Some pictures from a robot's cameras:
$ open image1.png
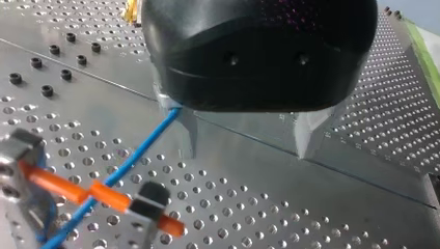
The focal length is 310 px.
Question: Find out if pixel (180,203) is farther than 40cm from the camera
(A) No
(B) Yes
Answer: (A) No

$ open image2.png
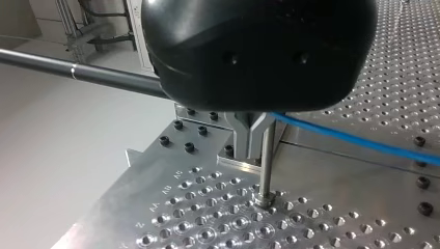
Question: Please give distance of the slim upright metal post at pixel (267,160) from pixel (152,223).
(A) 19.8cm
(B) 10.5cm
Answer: (B) 10.5cm

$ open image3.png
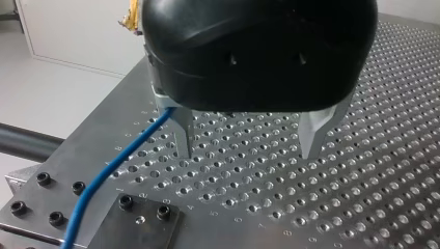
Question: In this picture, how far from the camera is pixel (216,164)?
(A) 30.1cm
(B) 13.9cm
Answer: (A) 30.1cm

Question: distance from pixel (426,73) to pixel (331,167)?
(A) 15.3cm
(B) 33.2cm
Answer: (B) 33.2cm

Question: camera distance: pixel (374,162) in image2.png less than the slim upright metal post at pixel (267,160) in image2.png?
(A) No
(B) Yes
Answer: (A) No

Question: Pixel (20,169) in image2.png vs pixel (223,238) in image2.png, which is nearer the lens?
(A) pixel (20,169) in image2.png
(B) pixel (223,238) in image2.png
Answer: (B) pixel (223,238) in image2.png

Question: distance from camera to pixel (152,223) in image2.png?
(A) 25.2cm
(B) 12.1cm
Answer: (A) 25.2cm

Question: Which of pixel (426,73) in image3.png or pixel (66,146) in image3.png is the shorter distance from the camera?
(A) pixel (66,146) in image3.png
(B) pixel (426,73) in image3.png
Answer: (A) pixel (66,146) in image3.png

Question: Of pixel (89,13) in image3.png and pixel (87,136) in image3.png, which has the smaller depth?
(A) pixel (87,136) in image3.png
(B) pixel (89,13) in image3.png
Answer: (A) pixel (87,136) in image3.png

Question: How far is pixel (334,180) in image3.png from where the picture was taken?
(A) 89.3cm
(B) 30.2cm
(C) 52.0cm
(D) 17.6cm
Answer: (B) 30.2cm

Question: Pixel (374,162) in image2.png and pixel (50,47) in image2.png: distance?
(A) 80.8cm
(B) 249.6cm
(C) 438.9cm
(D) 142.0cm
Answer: (B) 249.6cm

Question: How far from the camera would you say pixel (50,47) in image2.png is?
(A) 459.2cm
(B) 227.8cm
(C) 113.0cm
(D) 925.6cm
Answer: (B) 227.8cm

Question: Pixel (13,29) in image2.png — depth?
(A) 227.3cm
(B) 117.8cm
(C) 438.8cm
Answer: (A) 227.3cm

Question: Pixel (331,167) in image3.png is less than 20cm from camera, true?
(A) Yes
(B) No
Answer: (B) No

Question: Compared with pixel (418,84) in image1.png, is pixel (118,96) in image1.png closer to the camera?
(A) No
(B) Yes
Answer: (B) Yes

